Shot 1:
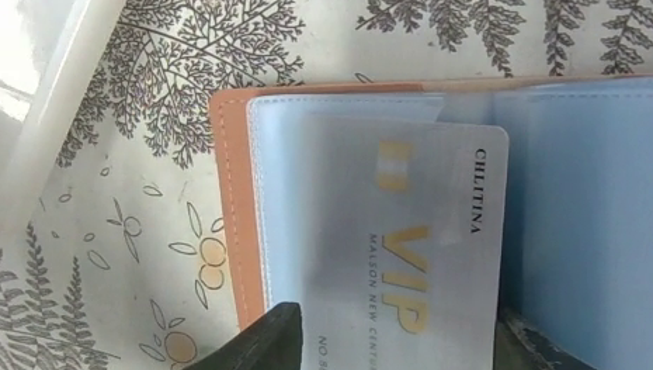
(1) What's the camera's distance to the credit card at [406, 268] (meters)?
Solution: 0.140 m
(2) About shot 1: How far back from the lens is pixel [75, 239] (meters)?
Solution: 0.214 m
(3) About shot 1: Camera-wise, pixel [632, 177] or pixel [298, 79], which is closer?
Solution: pixel [632, 177]
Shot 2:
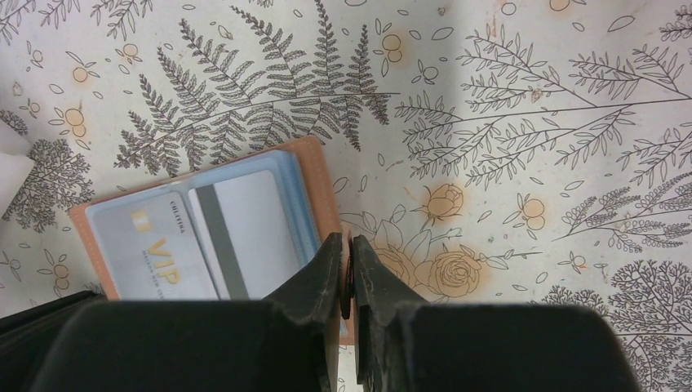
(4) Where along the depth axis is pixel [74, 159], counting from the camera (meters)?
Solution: 0.203 m
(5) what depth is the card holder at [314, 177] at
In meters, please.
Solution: 0.175 m
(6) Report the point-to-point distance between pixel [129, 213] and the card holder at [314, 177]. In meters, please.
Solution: 0.103 m
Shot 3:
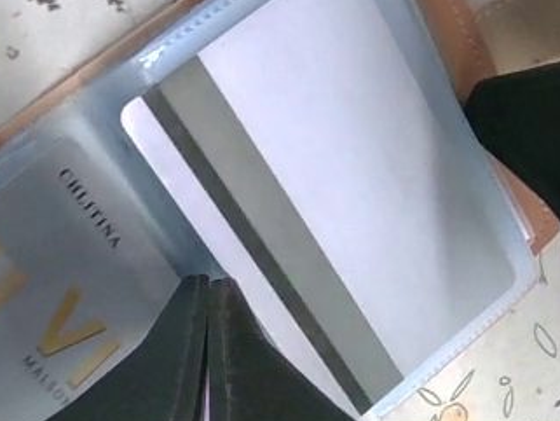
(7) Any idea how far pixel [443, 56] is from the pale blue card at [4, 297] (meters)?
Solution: 0.106 m
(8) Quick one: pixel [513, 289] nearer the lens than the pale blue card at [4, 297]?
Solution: no
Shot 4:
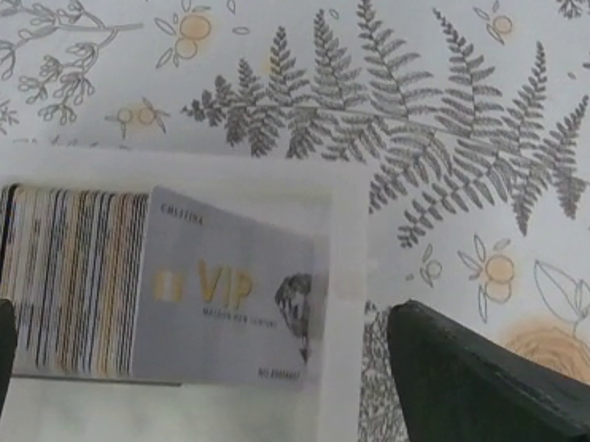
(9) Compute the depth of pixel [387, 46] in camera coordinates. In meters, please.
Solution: 0.289 m
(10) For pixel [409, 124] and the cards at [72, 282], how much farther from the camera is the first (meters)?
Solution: 0.092 m
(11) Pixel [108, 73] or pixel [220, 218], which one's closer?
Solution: pixel [220, 218]
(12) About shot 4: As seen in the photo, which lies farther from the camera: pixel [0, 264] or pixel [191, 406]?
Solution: pixel [191, 406]
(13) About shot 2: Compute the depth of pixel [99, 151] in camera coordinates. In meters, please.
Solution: 0.201 m
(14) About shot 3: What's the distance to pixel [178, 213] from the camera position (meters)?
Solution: 0.142 m
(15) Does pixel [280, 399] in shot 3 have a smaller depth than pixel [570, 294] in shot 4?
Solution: yes
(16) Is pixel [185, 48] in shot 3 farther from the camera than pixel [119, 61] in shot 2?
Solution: no
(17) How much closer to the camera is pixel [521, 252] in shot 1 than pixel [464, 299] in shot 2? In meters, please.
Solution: 0.060 m
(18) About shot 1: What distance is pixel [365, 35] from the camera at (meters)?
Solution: 0.156 m
